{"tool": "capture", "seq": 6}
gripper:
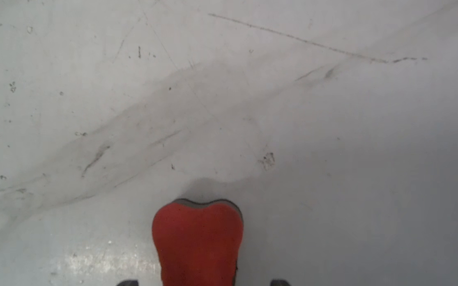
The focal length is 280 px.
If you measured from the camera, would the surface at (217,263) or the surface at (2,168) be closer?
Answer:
the surface at (217,263)
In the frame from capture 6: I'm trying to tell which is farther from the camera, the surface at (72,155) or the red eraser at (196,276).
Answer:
the surface at (72,155)
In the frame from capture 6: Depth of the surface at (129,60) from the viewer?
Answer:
13.2 centimeters
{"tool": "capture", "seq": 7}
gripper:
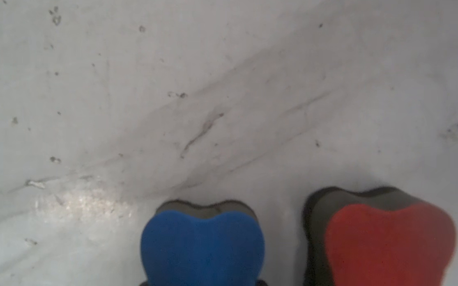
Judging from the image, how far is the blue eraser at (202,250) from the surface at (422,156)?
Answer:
8.0 centimeters
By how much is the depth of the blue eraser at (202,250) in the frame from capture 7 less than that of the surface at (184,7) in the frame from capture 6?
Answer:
5.5 centimeters
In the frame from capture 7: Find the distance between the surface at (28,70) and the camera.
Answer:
8.5 centimeters
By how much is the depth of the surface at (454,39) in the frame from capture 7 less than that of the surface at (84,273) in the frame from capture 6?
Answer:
3.4 centimeters
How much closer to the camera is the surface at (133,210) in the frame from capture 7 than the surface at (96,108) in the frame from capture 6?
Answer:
3.6 centimeters
